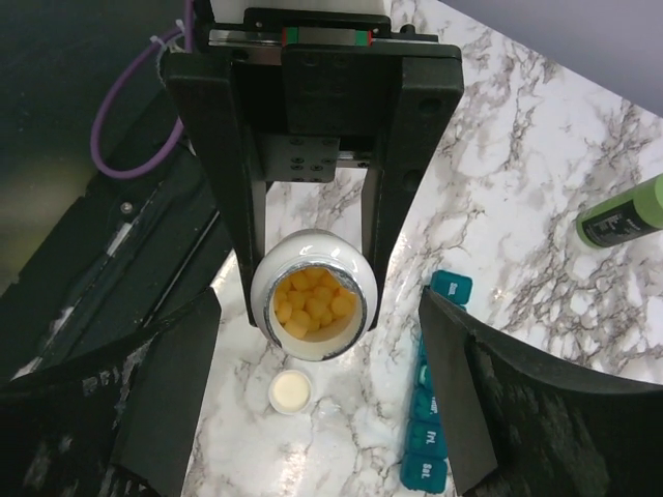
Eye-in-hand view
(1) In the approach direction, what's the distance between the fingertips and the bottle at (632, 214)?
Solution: 19.7 cm
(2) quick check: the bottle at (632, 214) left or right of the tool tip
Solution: right
